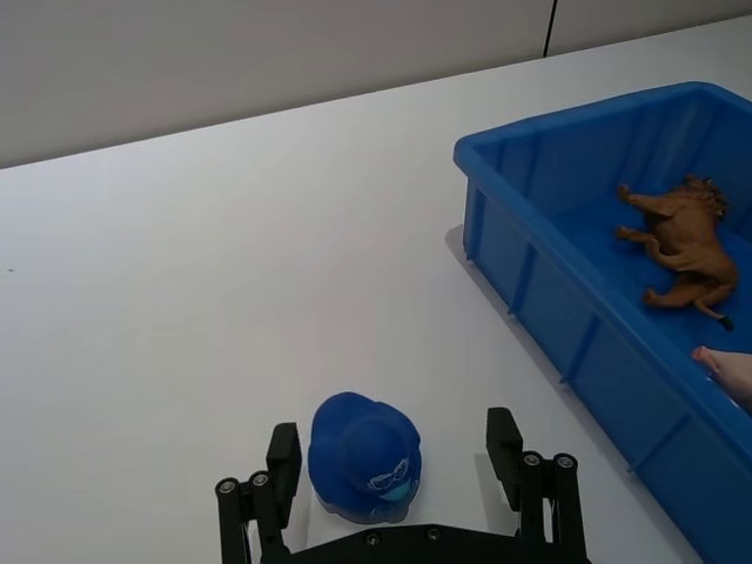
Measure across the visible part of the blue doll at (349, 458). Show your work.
Real size ≈ 4.3 cm
Opposite edges: (307, 458), (421, 458)
Apparent size = 421 - 307 = 114 px
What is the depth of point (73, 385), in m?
0.23
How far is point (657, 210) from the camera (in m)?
0.26
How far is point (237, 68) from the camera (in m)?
0.40
